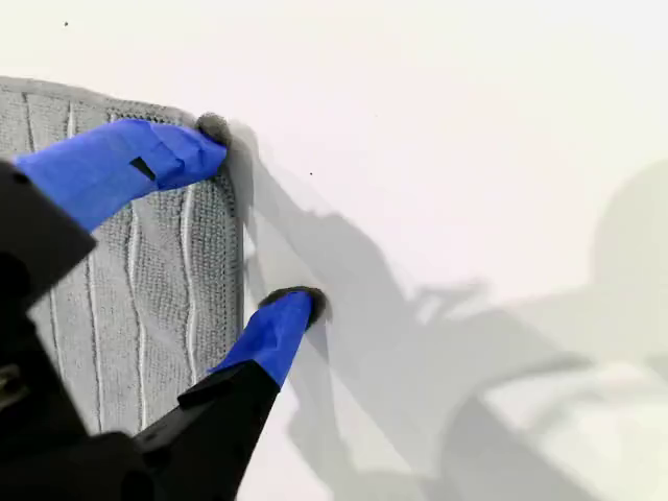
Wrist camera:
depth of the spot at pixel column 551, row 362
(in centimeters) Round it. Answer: 11 centimeters, roughly.
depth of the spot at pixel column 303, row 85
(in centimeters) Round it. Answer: 11 centimeters, roughly.
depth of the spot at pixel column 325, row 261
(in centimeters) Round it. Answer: 13 centimeters, roughly.
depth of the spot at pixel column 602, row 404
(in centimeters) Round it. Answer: 11 centimeters, roughly.
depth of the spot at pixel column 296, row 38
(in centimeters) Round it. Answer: 11 centimeters, roughly.
